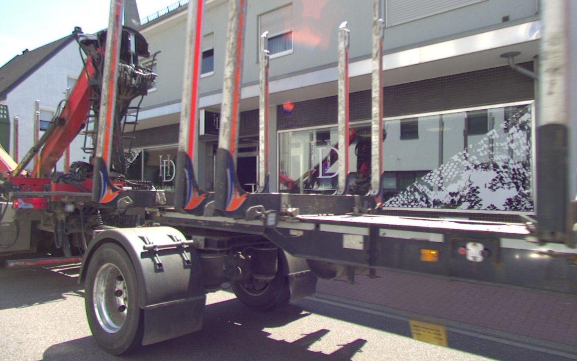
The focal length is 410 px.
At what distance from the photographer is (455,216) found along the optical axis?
3238mm

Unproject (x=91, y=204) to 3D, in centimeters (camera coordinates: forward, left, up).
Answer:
(526, 261, -31)

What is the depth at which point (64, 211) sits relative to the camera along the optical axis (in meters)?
5.07

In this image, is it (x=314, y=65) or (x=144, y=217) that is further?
(x=144, y=217)

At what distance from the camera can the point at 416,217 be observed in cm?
292

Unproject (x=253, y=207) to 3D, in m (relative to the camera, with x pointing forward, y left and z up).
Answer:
(4.42, 0.38, -0.28)

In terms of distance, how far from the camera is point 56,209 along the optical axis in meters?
4.82

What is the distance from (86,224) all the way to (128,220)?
2.02 feet

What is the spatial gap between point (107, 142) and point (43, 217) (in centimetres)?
138

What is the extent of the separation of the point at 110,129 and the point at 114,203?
1.30 meters

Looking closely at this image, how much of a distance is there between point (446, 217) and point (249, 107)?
5.19 ft

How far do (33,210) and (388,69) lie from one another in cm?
494

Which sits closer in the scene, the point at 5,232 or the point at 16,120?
the point at 5,232

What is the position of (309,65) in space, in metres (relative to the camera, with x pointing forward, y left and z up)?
(2.32, -0.12, 0.64)

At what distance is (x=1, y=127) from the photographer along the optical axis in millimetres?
11125

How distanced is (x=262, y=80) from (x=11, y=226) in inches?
210

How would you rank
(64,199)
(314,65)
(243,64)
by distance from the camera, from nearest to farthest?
(314,65) < (243,64) < (64,199)

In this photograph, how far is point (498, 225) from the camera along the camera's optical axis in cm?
269

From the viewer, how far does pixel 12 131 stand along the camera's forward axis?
1132 cm

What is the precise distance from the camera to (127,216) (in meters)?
5.99

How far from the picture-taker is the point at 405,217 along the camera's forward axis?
9.74 ft

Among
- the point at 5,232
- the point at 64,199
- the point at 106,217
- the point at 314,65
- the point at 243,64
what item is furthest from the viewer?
the point at 5,232
